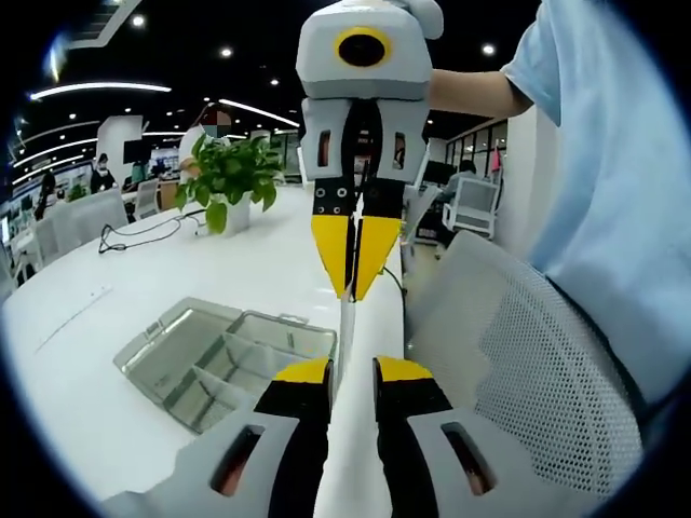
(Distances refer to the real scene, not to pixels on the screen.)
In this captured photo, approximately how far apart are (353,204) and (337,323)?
225 mm

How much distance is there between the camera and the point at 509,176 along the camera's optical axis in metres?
2.039

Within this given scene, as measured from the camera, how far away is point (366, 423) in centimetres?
17.2

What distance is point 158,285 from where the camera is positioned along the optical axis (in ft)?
1.060

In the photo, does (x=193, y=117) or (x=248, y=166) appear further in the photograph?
(x=193, y=117)

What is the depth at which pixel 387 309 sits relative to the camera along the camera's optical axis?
14.03 inches

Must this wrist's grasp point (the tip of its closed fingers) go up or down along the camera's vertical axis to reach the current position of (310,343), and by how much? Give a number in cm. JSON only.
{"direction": "down", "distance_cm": 3.7}

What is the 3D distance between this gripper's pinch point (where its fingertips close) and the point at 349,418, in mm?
113

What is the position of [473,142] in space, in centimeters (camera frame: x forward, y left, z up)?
(404.9, -270.3, 253.2)

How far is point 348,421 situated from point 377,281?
0.964ft

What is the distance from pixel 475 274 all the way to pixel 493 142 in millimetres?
4393

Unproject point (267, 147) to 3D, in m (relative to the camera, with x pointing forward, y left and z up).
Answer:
(0.621, 0.264, 0.346)

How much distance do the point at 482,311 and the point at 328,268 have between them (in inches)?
7.49

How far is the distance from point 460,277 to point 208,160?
693mm

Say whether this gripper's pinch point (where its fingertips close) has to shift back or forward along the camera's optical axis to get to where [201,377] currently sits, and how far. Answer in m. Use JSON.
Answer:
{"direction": "forward", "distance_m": 0.036}

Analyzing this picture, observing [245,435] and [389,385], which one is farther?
[389,385]

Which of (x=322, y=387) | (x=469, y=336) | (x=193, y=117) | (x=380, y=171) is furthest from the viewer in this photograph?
(x=193, y=117)

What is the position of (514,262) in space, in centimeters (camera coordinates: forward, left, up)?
(19.5, -17.1, -0.6)

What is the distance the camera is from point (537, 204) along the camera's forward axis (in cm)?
145.4

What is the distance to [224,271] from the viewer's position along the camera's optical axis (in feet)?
1.350

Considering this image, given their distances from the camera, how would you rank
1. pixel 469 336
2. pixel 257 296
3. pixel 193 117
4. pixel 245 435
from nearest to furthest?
pixel 245 435 < pixel 469 336 < pixel 257 296 < pixel 193 117

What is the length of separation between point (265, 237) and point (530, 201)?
2.167 meters

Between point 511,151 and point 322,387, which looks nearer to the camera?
point 322,387

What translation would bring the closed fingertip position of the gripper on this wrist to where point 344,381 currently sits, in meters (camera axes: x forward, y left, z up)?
(0.104, 0.010, -0.076)

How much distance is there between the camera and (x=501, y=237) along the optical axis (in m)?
2.119

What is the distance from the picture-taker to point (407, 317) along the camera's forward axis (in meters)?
0.349

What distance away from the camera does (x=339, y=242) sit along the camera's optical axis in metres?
0.117
